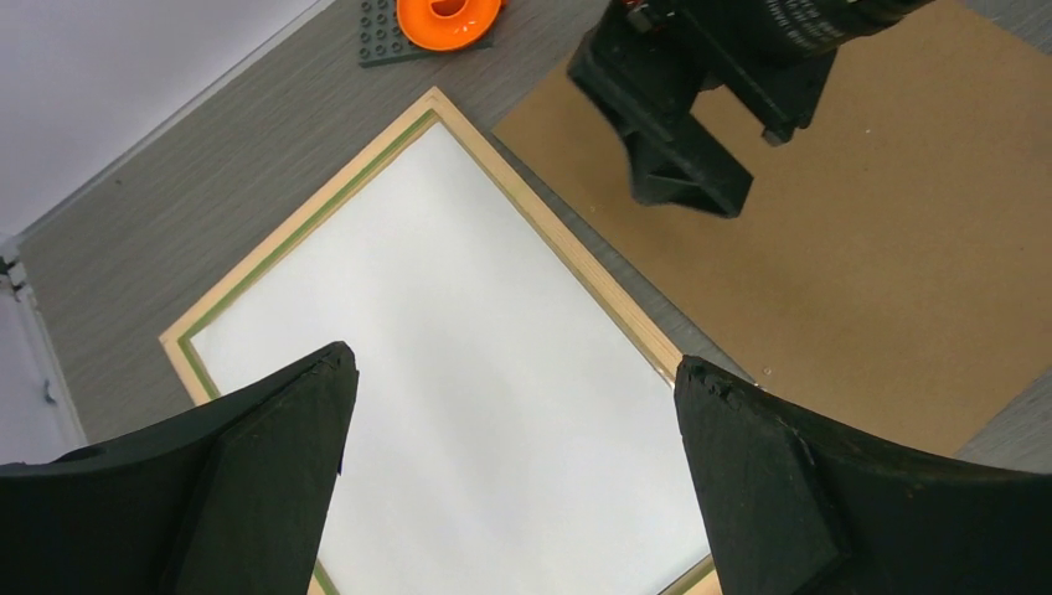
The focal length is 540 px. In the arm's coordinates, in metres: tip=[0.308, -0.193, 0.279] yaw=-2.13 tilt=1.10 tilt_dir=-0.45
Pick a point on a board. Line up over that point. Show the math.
Board: pixel (516, 490)
Where the gripper would land: (594, 397)
Error right in the picture ≈ -0.061 m
Error up in the picture ≈ -0.069 m
Picture right, in the arm's axes = (cos(yaw), sin(yaw)) = (cos(-2.13), sin(-2.13)) = (-0.531, -0.848)
Picture up, in the arm's axes = (-sin(yaw), cos(yaw)) = (0.848, -0.531)
Move = error right × picture right + error up × picture up = -0.061 × (-0.531, -0.848) + (-0.069) × (0.848, -0.531) = (-0.026, 0.088) m
Target = tip + move = (0.308, -0.193) + (-0.026, 0.088) = (0.282, -0.105) m
Distance to move = √((-0.026)² + 0.088²) = 0.092 m
Lined up to begin with (within 0.02 m)? 0.092 ≥ 0.02, so no
